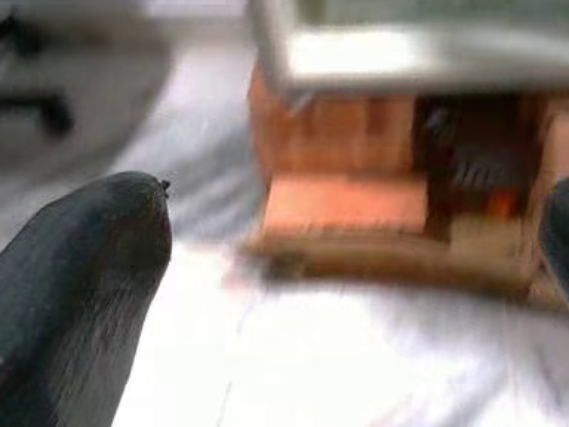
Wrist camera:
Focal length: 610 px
Q: I want to know how far point (76,326) is from the camera. Use inches.
A: Maybe 2.7 in.
Q: how far is it point (380,310) to point (326,192)
Use inches.
A: I get 6.6 in.
Q: Where along the depth axis is point (381,189), counting from the camera, in inches?
A: I'd say 31.1 in.
Q: Work out how far point (380,310) is from the camera's viewpoint. Use inches.
A: 29.8 in, roughly.
Q: Please give distance of point (473,282) from point (215,279). Use inches.
A: Close to 13.3 in.
Q: How far into the scene is point (479,240), counting from the camera, in inches?
A: Somewhere near 31.1 in.
